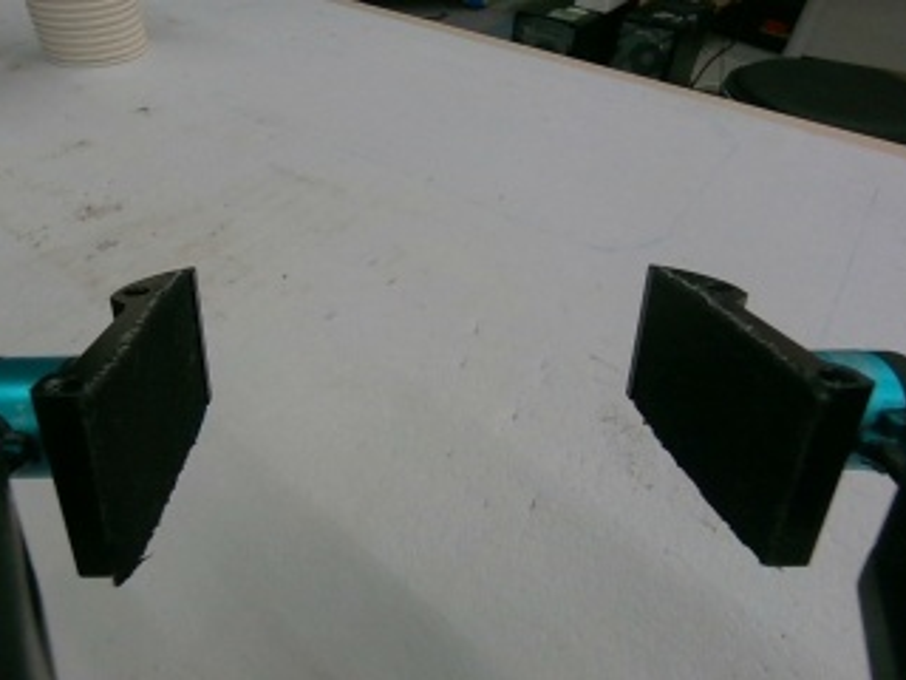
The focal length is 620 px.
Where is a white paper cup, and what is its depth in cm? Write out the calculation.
Pixel: (89, 29)
Edges: (38, 32), (145, 32)
Apparent span = 145 - 38 = 107 px
Actual span ≈ 7.0 cm
Depth = focal length * actual span / apparent span = 620 * 7.0 / 107 = 40.6 cm
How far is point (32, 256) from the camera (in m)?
0.26
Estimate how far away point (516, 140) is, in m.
0.35
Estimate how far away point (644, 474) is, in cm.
18.7
